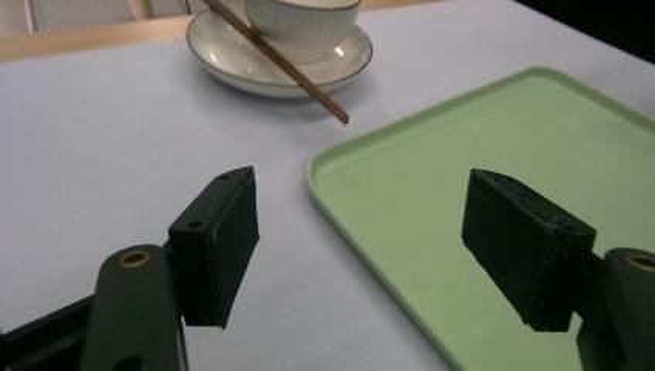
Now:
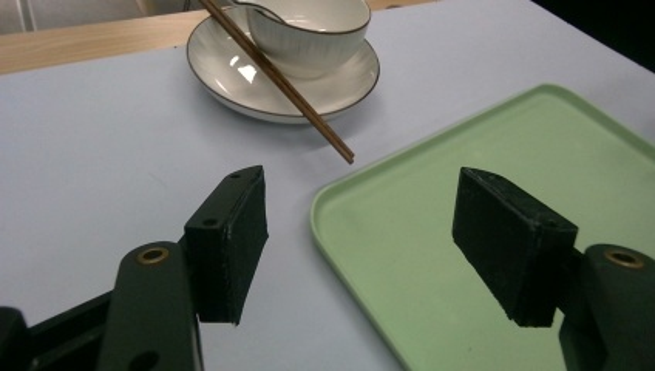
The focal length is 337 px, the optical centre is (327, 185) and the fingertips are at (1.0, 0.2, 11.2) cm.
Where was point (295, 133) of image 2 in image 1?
[292, 108]
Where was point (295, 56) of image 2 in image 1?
[291, 35]
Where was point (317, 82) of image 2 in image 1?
[313, 65]
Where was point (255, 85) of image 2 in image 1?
[253, 67]
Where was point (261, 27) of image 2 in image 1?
[257, 9]
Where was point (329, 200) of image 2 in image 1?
[327, 162]
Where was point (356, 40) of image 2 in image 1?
[348, 21]
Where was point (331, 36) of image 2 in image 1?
[324, 12]
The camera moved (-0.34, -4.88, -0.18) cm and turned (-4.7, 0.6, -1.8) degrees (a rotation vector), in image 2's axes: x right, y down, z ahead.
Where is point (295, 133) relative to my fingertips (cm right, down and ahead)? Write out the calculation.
In image 1: (292, 108)
Lens distortion: small
With the camera's turn undone = (292, 108) rotated by (4.7, -0.6, 1.8) degrees = (291, 77)
Parallax in y = 77 - 133 = -56 px
Pixels from centre = 77 - 185 = -108 px
Depth = (focal length * move down - pixels from centre * move ahead) / parallax = (337 * (-4.88) - (-108) * (-0.18)) / (-56) = (-1644.56 - 19.44) / (-56) = -1664 / (-56) = 29.7 cm
Right of the camera = (x - centre x) * depth / focal length = (295 - 327) * 29.7 / 337 = -2.8 cm
Down from the camera = (y - centre y) * depth / focal length = (133 - 185) * 29.7 / 337 = -4.6 cm
Offset = (right, down, depth) - fingertips = (-2.8, -4.6, 29.7) - (1.0, 0.2, 11.2) = (-3.8, -4.8, 18.5) cm
If I closed now, would that point be between the fingertips? no
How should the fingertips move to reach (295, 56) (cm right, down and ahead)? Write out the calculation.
In image 1: (291, 35)
Lens distortion: small
With the camera's turn undone = (291, 35) rotated by (4.7, -0.6, 1.8) degrees = (291, -1)
Parallax in y = -1 - 56 = -57 px
Pixels from centre = -1 - 185 = -186 px
Depth = (focal length * move down - pixels from centre * move ahead) / parallax = (337 * (-4.88) - (-186) * (-0.18)) / (-57) = (-1644.56 - 33.48) / (-57) = -1678.04 / (-57) = 29.4 cm
Right of the camera = (x - centre x) * depth / focal length = (295 - 327) * 29.4 / 337 = -2.8 cm
Down from the camera = (y - centre y) * depth / focal length = (56 - 185) * 29.4 / 337 = -11.3 cm
Offset = (right, down, depth) - fingertips = (-2.8, -11.3, 29.4) - (1.0, 0.2, 11.2) = (-3.8, -11.5, 18.2) cm
If I closed now, would that point be between the fingertips? no
